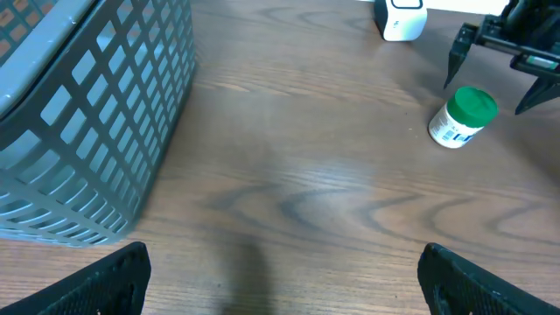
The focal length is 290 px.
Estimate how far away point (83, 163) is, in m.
0.22
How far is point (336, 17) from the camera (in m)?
0.65
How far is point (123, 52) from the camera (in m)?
0.25
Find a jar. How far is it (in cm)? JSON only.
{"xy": [462, 117], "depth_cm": 42.7}
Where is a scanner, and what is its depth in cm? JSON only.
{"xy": [400, 17], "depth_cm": 56.8}
